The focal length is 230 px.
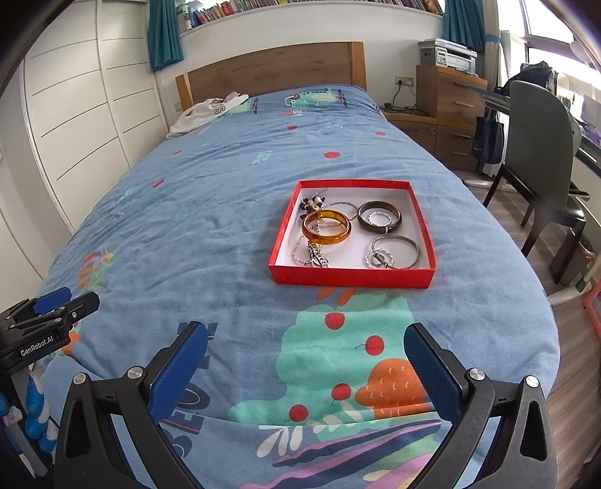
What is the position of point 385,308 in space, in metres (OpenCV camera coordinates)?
(0.090, 0.058, 0.247)

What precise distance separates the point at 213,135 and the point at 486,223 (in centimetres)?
114.9

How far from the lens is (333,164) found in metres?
0.522

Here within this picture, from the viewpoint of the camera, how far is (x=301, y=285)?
0.294 meters

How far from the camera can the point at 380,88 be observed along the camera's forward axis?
1.456 meters

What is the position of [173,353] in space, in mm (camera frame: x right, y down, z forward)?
(-52, 38, 75)

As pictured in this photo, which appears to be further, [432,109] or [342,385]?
[432,109]

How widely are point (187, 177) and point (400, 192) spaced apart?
572 mm

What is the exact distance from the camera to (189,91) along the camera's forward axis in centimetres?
142.7

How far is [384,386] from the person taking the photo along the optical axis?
189 mm

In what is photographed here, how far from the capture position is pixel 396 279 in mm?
258

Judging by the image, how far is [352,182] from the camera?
1.295 ft

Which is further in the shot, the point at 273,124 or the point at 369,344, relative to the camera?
the point at 273,124

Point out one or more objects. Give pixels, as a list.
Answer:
- amber translucent bangle [327,228]
- dark brownish bangle [379,218]
- thin silver bangle [398,252]
- grey chair [537,151]
- white panelled wardrobe [75,113]

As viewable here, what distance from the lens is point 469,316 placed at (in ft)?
0.706

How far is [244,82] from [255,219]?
173.1 centimetres

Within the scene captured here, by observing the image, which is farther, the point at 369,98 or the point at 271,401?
the point at 369,98

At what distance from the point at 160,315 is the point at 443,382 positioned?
1.109ft
